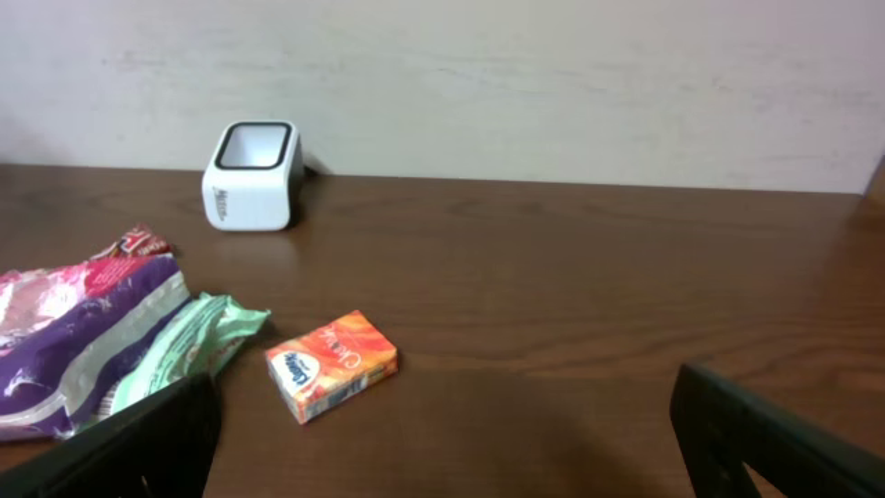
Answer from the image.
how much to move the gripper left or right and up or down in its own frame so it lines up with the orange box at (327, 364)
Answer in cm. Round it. Left: 7 centimeters and down: 12 centimeters
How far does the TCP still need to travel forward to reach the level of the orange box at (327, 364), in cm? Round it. ~16 centimeters
